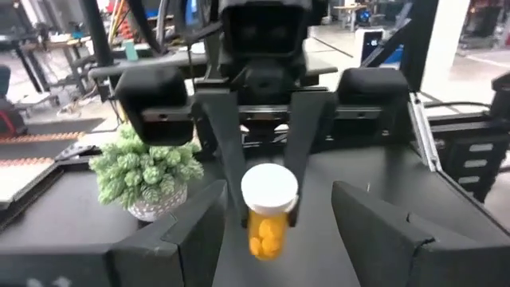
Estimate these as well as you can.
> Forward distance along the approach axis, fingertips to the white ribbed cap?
14mm.
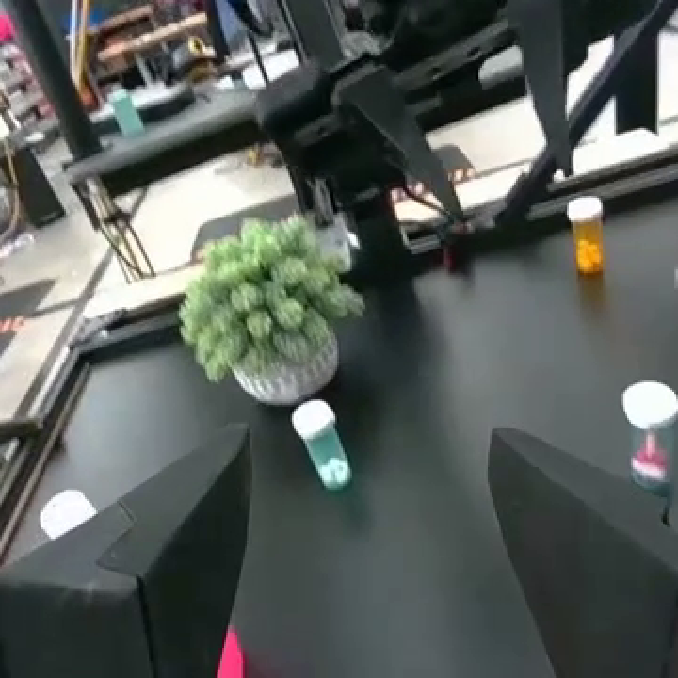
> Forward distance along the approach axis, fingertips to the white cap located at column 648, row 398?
222mm.
